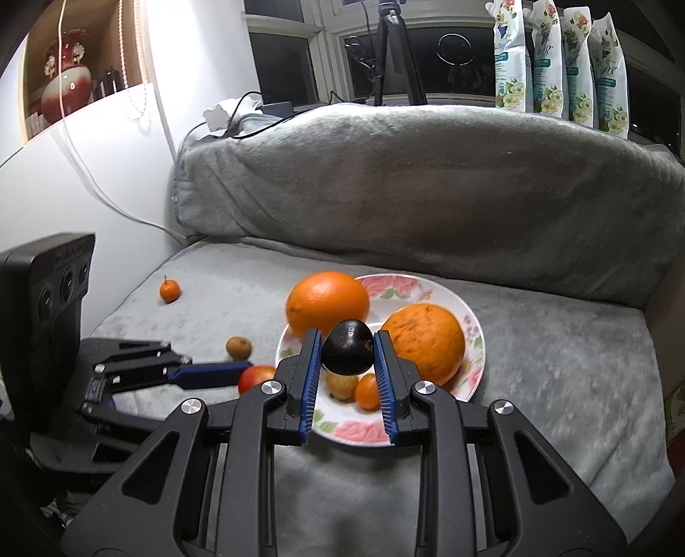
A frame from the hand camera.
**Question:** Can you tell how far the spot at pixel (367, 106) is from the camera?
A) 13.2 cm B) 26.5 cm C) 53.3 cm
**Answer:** B

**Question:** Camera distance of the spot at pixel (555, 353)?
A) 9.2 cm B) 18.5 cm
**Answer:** B

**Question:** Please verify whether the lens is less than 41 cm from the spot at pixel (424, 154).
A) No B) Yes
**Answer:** B

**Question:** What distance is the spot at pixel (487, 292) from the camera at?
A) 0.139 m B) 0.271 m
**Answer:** B

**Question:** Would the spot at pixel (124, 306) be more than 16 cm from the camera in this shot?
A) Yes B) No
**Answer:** A

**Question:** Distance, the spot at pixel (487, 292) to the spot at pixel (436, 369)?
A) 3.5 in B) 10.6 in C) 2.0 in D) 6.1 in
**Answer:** D

